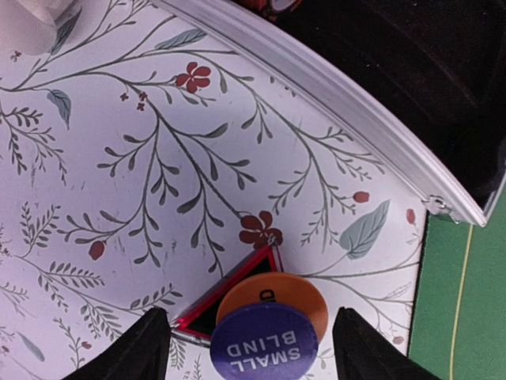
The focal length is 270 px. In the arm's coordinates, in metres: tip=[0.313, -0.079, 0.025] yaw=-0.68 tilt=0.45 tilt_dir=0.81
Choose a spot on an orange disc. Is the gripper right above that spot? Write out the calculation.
Orange disc: at (288, 289)
Where the gripper would land: (251, 317)
Gap right in the picture ≈ 0.015 m
Gap up in the picture ≈ 0.010 m
Picture right, in the arm's axes = (cos(yaw), sin(yaw)) = (cos(-0.68), sin(-0.68)) = (0.778, -0.629)
Picture up, in the arm's axes = (-sin(yaw), cos(yaw)) = (0.629, 0.778)
Move = gap right × picture right + gap up × picture up = 0.015 × (0.778, -0.629) + 0.010 × (0.629, 0.778) = (0.018, -0.002) m
Target = tip + move = (0.313, -0.079) + (0.018, -0.002) = (0.331, -0.081) m
Length of the move = √(0.018² + (-0.002)²) = 0.018 m
Lined up (within 0.02 m)? 0.018 < 0.02, so yes
